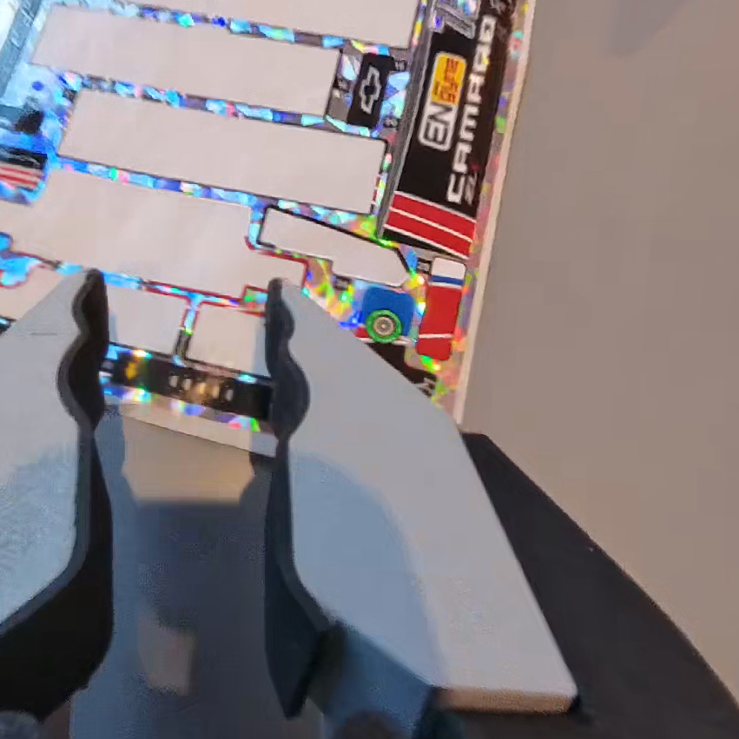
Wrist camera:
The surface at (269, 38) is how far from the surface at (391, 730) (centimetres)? 17.7 cm.
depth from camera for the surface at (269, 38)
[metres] 0.188 m.
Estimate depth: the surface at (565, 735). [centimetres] 6.8 cm.
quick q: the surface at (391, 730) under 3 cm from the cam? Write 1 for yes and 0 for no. 0
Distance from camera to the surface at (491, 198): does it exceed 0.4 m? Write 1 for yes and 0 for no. 0
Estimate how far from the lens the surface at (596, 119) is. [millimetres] 195 mm.
